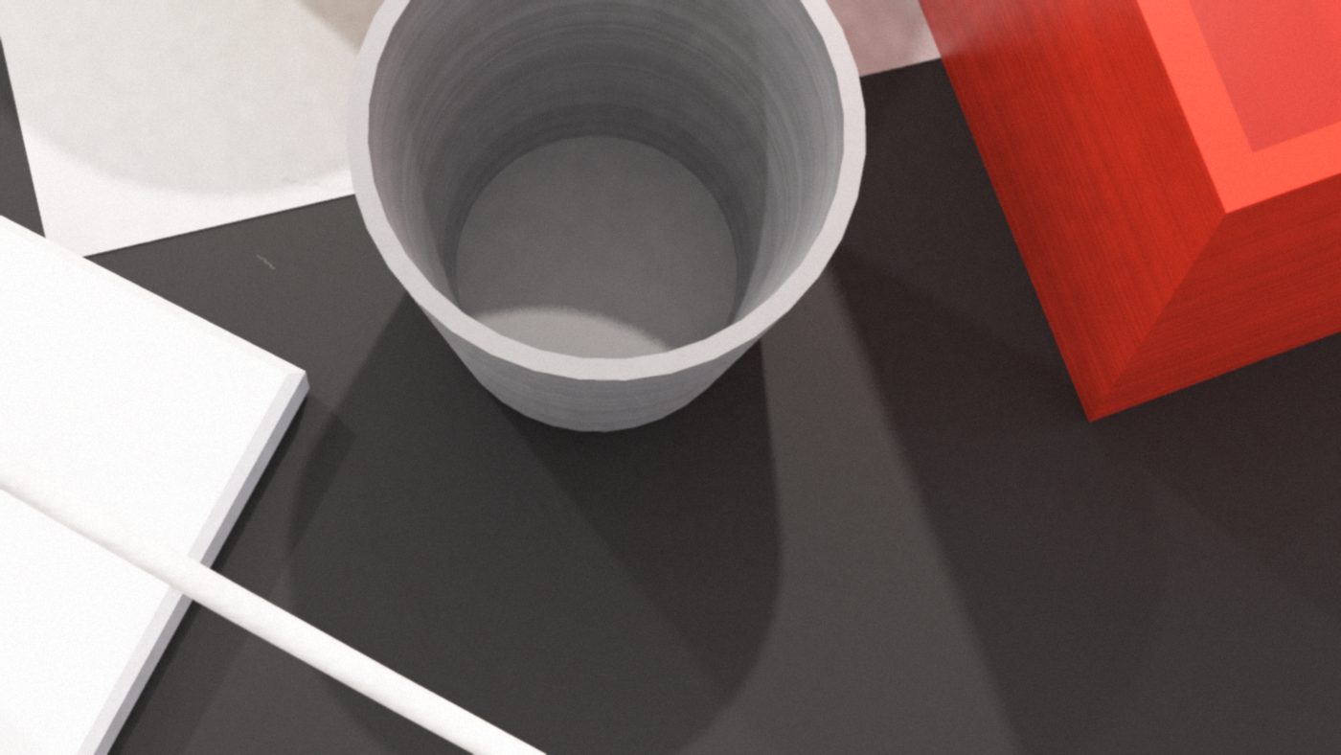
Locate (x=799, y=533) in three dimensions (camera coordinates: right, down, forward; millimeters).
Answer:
(20, 25, 590)

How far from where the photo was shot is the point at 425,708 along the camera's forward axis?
41.0 centimetres

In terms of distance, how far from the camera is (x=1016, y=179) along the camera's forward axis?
58.7cm

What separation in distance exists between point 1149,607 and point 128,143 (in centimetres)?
17.8

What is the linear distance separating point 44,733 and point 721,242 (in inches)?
5.15

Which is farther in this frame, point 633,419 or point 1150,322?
point 633,419

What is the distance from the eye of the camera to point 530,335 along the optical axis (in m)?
0.591

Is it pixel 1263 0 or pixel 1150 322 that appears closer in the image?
pixel 1150 322

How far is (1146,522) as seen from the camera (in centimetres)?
59.3

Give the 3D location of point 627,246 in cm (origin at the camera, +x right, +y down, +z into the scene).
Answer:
(-0.7, -2.1, 59.5)

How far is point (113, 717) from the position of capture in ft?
1.858

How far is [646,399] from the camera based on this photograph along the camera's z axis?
0.546m

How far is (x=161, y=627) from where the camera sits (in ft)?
1.869

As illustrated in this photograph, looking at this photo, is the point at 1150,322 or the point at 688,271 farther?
the point at 688,271

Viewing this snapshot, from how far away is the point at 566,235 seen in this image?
1.954ft

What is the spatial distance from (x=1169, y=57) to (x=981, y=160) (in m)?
0.123

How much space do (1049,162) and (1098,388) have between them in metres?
0.040

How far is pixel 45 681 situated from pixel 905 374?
5.64 inches

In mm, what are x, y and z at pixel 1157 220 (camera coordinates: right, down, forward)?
(67, -21, 513)

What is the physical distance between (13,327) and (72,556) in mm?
37

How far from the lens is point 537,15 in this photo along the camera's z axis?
21.92 inches
